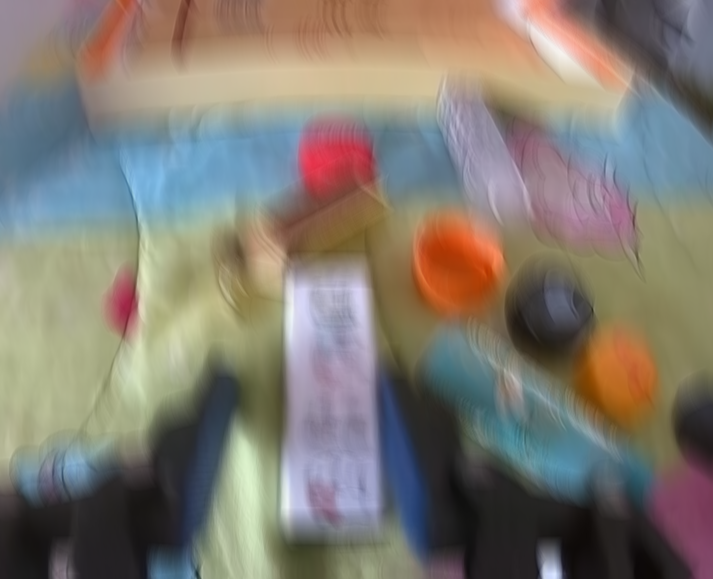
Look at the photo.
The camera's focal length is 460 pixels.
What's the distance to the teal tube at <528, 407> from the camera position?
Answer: 11.9 centimetres
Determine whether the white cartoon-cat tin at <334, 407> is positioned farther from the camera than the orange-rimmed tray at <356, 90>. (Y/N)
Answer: N
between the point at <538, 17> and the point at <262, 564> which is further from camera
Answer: the point at <538, 17>
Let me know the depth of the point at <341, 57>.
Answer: 18.2 centimetres
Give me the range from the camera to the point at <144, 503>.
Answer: 6.8 centimetres
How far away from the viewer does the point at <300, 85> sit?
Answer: 19.0 centimetres
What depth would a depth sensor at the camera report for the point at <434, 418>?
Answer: 9.9 centimetres
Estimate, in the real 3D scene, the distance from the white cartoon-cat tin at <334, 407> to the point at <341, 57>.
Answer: 14.6 centimetres
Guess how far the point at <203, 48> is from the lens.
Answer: 23.1 centimetres
